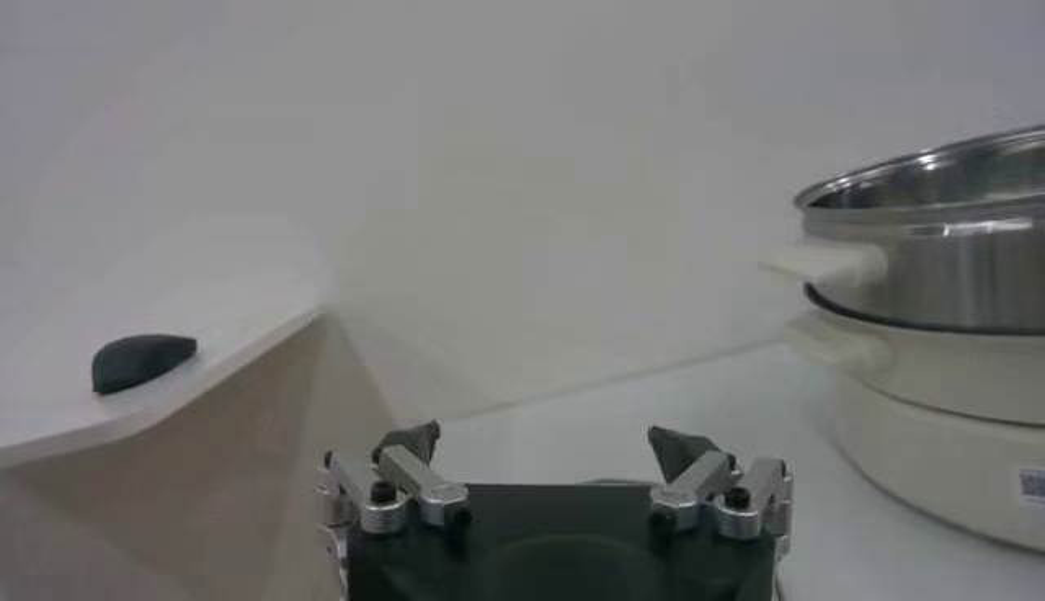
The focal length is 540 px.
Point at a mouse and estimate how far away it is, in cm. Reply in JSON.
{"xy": [139, 358], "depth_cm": 51.8}
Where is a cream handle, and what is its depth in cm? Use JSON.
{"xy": [818, 262], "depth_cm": 34.9}
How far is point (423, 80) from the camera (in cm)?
62.7
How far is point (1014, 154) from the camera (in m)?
0.452
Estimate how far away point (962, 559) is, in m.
0.336
